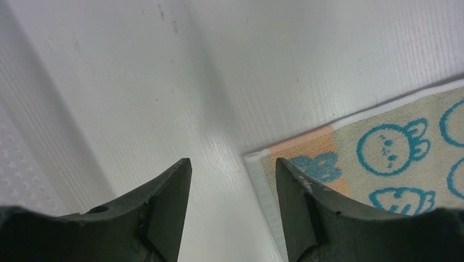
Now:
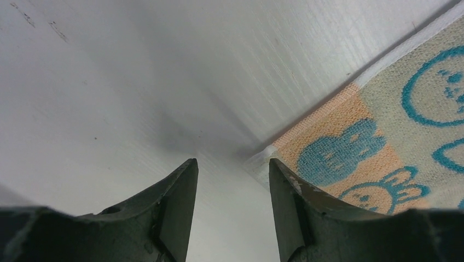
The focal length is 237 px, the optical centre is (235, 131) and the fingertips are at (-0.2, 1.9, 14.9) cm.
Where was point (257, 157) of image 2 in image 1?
[255, 155]
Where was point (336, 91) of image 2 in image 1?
[319, 127]
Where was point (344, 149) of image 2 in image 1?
[313, 169]
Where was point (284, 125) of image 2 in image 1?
[280, 138]
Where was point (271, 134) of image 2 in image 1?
[268, 141]
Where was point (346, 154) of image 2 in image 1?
[313, 173]
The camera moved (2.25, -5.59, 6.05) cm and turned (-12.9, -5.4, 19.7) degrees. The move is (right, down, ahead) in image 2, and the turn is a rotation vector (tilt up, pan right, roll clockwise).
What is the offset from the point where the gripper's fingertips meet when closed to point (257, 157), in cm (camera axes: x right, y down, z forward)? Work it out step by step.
Same point in image 1: (255, 155)
Lens distortion: small
Without the rotation = (255, 155) rotated by (12.9, 5.4, -19.7) degrees = (275, 90)
Parallax in y = 90 − 157 = -67 px
Pixels from centre = 90 − 131 = -41 px
Depth = (focal length × move down − pixels from centre × move ahead) / parallax = (237 × (-5.59) − (-41) × 6.05) / (-67) = (-1324.83 − (-248.05)) / (-67) = -1076.78 / (-67) = 16.1 cm
Right of the camera = (x − centre x) × depth / focal length = (257 − 235) × 16.1 / 237 = 1.5 cm
Down from the camera = (y − centre y) × depth / focal length = (157 − 131) × 16.1 / 237 = 1.8 cm
Offset = (right, down, depth) − fingertips = (1.5, 1.8, 16.1) − (-0.2, 1.9, 14.9) = (1.7, -0.1, 1.2) cm
Would closing now pinch that exact spot? maybe
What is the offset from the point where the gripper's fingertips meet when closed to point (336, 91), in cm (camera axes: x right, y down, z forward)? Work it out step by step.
Same point in image 1: (319, 127)
Lens distortion: small
Without the rotation = (319, 127) rotated by (12.9, 5.4, -19.7) degrees = (333, 37)
Parallax in y = 37 − 91 = -54 px
Pixels from centre = 37 − 131 = -94 px
Depth = (focal length × move down − pixels from centre × move ahead) / parallax = (237 × (-5.59) − (-94) × 6.05) / (-54) = (-1324.83 − (-568.7)) / (-54) = -756.13 / (-54) = 14.0 cm
Right of the camera = (x − centre x) × depth / focal length = (336 − 235) × 14.0 / 237 = 6.0 cm
Down from the camera = (y − centre y) × depth / focal length = (91 − 131) × 14.0 / 237 = -2.4 cm
Offset = (right, down, depth) − fingertips = (6.0, -2.4, 14.0) − (-0.2, 1.9, 14.9) = (6.2, -4.3, -0.9) cm
Would closing now pinch that exact spot? no
